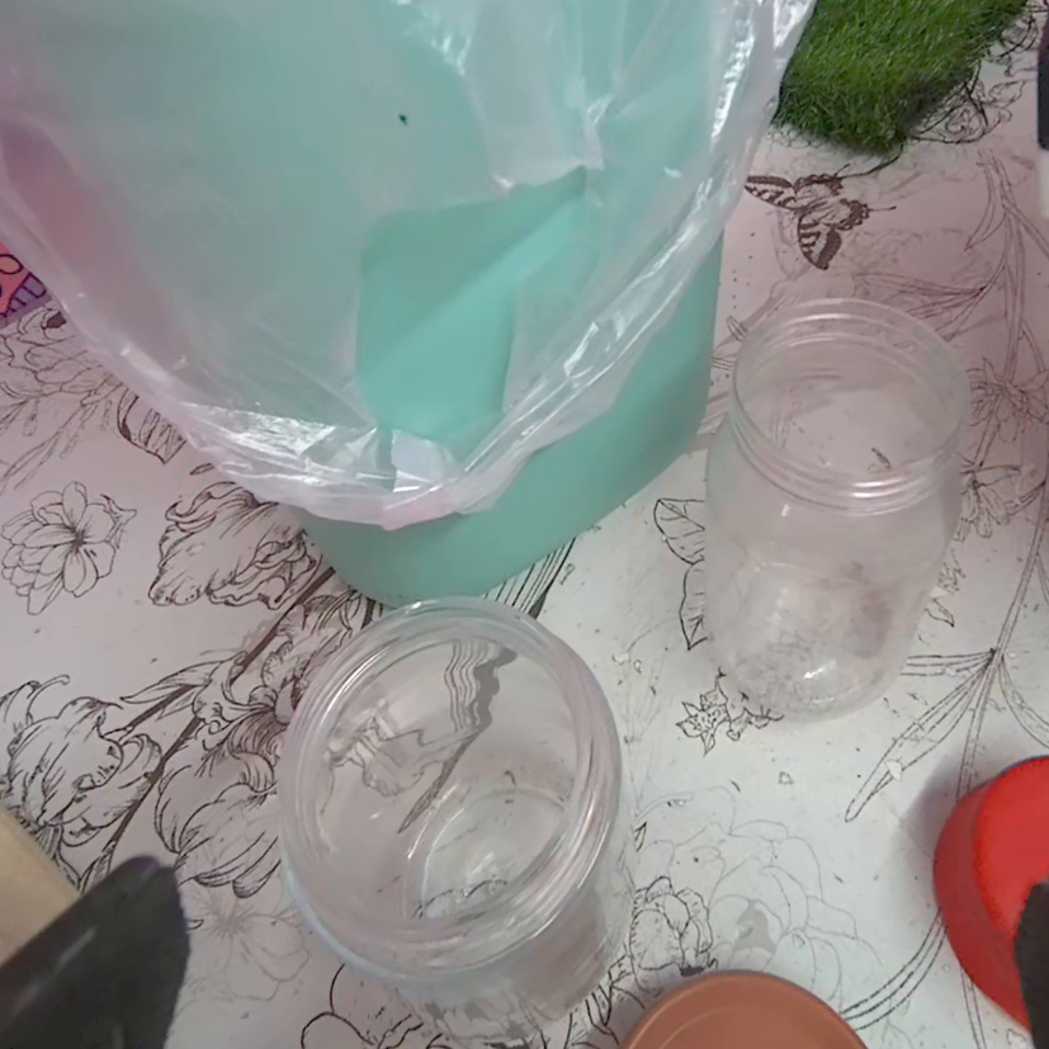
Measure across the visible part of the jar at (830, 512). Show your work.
Actual span ≈ 13.3 cm
Edges: (813, 714), (849, 300)
Span in pixels = √((849 − 813)² + (714 − 300)²) = 416 px
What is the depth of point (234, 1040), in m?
0.257
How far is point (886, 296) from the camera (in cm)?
43.5
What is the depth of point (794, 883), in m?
0.272
